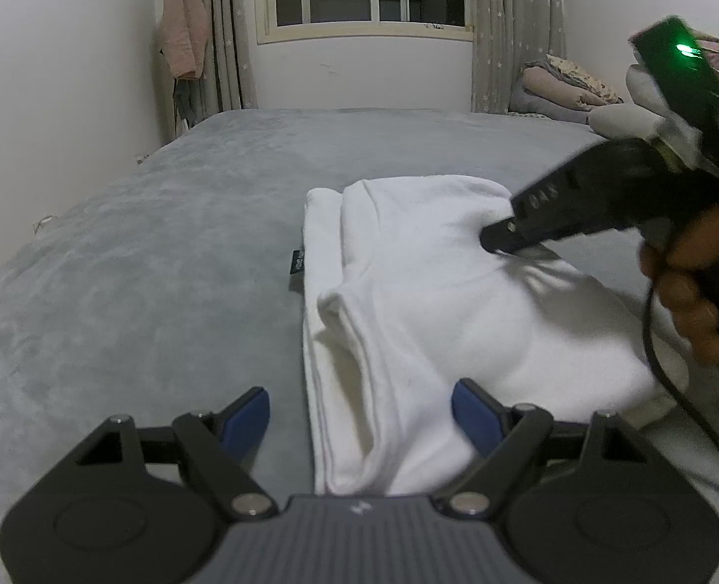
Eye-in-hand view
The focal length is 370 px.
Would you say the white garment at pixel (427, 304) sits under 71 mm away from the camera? no
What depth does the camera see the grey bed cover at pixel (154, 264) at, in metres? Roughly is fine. about 0.26 m
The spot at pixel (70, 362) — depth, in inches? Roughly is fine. about 6 in
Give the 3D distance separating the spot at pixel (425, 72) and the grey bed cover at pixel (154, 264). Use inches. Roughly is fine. about 97 in
